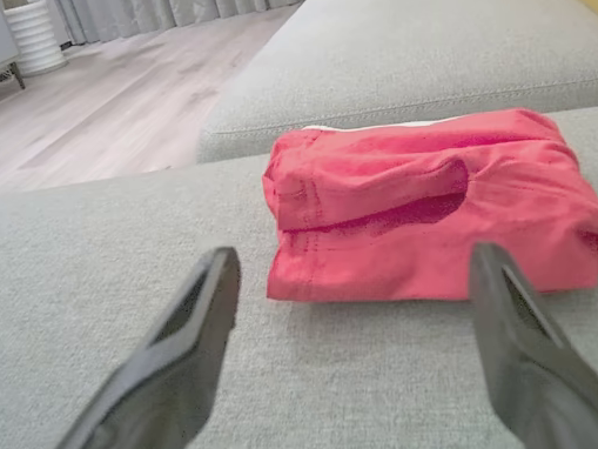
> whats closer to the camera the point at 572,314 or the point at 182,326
the point at 182,326
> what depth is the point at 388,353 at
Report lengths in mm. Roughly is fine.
235mm
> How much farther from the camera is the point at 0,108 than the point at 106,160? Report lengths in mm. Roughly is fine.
963mm
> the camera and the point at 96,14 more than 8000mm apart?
no
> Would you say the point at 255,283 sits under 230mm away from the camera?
no
